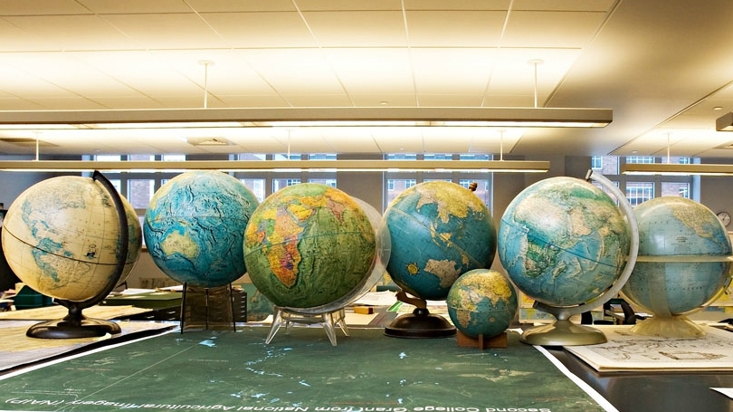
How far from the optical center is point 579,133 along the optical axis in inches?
368

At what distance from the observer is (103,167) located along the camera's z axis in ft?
27.0

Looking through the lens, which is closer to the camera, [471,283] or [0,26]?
[471,283]

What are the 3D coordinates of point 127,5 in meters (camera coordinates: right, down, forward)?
(-1.88, -1.57, 4.80)

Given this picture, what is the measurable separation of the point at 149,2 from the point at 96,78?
2.66 metres

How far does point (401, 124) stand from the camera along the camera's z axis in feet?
15.7

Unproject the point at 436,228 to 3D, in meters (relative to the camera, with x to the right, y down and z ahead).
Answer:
(0.25, 0.08, 2.17)

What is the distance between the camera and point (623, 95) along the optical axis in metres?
7.14

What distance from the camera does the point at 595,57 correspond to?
5.87 m

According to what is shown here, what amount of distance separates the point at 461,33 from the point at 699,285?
12.4ft

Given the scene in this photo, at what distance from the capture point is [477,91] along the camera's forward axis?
731 cm

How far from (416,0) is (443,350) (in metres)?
3.42

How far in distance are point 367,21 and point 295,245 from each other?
11.9ft

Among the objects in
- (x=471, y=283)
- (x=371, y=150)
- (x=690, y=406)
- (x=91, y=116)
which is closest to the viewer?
(x=690, y=406)

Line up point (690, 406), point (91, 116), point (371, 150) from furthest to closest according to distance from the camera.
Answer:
point (371, 150), point (91, 116), point (690, 406)

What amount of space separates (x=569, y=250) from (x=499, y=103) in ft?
20.5

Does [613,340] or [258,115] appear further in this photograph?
[258,115]

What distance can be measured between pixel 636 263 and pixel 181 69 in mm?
5522

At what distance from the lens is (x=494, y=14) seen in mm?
4914

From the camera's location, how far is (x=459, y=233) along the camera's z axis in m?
2.18

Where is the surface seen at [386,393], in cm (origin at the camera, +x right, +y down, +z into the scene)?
(5, 42, 135)

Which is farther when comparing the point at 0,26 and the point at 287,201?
the point at 0,26

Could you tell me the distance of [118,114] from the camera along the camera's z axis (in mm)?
4707
